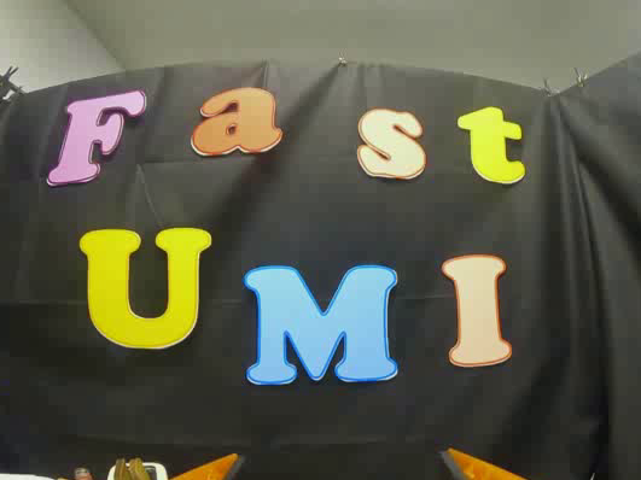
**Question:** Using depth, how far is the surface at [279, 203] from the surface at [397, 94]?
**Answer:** 55.0 cm.

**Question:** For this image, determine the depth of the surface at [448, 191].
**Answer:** 99.1 cm.

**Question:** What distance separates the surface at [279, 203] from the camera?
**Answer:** 92.0 cm.

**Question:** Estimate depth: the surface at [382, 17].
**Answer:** 208.0 cm.

